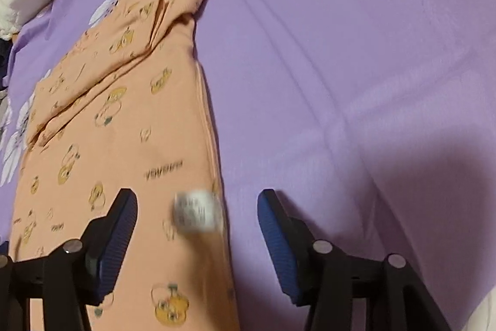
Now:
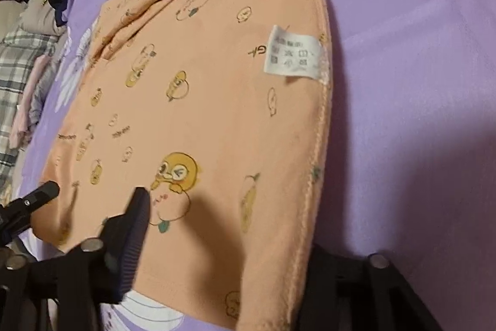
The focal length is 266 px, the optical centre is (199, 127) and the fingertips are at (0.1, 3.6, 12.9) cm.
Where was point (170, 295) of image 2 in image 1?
out of view
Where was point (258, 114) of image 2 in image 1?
[157, 237]
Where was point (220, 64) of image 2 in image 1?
[127, 182]
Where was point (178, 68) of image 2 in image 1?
[97, 177]
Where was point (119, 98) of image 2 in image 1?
[53, 193]
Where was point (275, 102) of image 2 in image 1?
[171, 230]
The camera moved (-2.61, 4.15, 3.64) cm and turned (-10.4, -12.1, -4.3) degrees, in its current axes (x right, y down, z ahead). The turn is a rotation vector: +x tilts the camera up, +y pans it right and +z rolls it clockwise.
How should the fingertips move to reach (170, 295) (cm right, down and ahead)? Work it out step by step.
Same point in image 1: out of view, so can't triangulate
Depth ≈ 12.0 cm
Right of the camera ≈ -1.5 cm
Down from the camera ≈ 8.9 cm
Offset = (right, down, depth) - fingertips = (-1.5, 8.9, 12.0) - (0.1, 3.6, 12.9) = (-1.6, 5.3, -0.9) cm
Would closing now pinch that exact spot? no
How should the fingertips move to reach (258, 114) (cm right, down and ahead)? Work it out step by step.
Same point in image 1: (157, 237)
Lens distortion: too large to triangulate
Depth ≈ 12.2 cm
Right of the camera = (x - centre x) × depth / focal length = (258 - 199) × 12.2 / 266 = 2.7 cm
Down from the camera = (y - centre y) × depth / focal length = (114 - 127) × 12.2 / 266 = -0.6 cm
Offset = (right, down, depth) - fingertips = (2.7, -0.6, 12.2) - (0.1, 3.6, 12.9) = (2.6, -4.2, -0.7) cm
Would closing now pinch that exact spot? no
